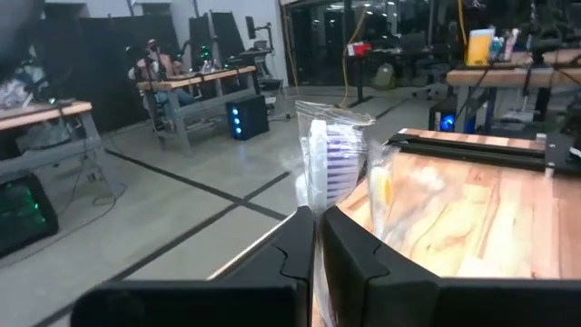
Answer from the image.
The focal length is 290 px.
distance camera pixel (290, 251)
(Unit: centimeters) 7.0
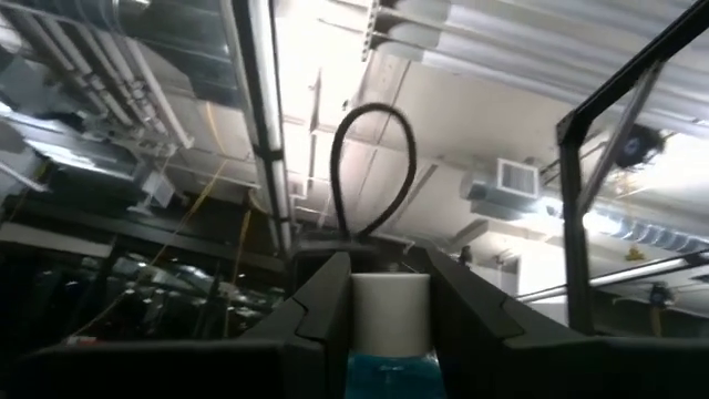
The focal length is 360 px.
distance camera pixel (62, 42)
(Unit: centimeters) 260.5
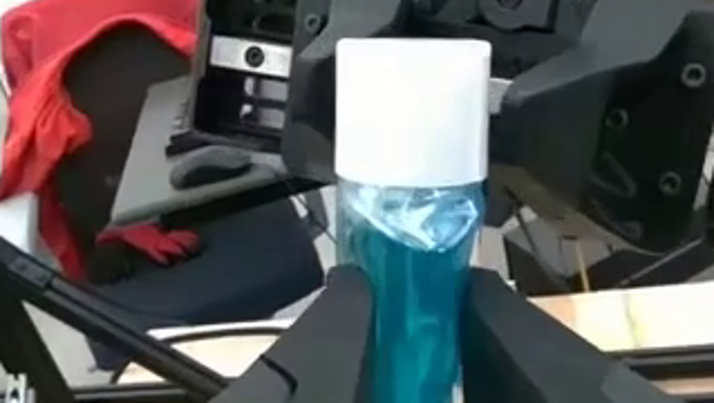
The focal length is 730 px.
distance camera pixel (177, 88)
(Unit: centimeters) 142.9
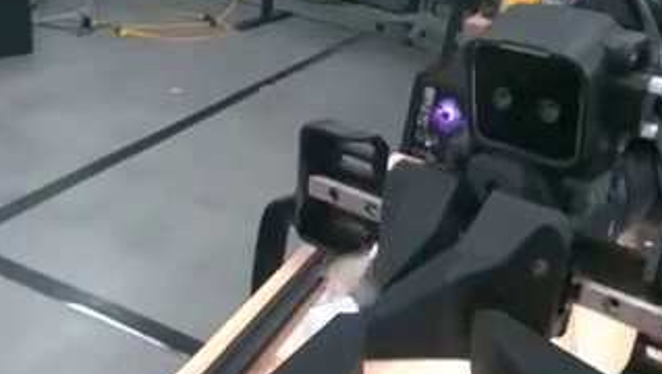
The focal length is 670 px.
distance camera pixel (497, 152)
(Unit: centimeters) 25.4
